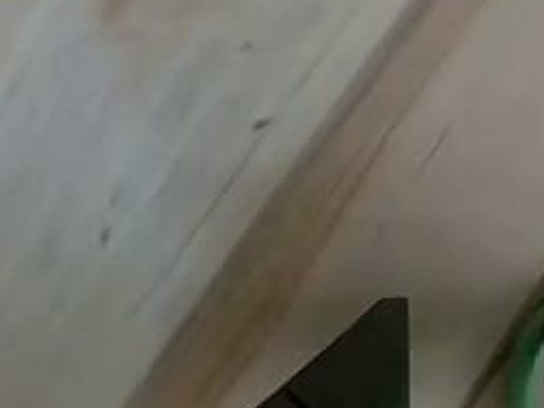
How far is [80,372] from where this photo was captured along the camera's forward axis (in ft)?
0.358

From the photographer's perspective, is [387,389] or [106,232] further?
[106,232]

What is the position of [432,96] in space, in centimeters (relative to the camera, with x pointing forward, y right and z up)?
(10.9, 2.5, 1.7)

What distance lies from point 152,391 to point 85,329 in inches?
0.52

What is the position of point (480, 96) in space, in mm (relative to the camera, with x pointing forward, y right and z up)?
(109, 33, 17)

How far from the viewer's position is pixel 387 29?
0.359ft

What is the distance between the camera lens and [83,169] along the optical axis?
4.32 inches

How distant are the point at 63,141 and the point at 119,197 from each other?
0.011 metres

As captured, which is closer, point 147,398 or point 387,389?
point 387,389

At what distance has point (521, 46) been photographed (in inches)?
4.30

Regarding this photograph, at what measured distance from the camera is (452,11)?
0.110 metres

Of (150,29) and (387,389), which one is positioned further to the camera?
(150,29)

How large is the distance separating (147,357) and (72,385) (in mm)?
11

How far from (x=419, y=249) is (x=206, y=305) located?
0.033m

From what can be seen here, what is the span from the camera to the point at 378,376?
7.6cm

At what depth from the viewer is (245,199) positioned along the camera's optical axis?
109 mm

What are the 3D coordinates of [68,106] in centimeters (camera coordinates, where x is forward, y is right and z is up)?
(11.0, -2.8, 1.4)

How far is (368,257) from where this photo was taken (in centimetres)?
10.9

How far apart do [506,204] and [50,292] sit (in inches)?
2.73

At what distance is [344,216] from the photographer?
109mm

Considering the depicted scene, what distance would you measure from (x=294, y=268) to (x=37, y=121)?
4.2 cm
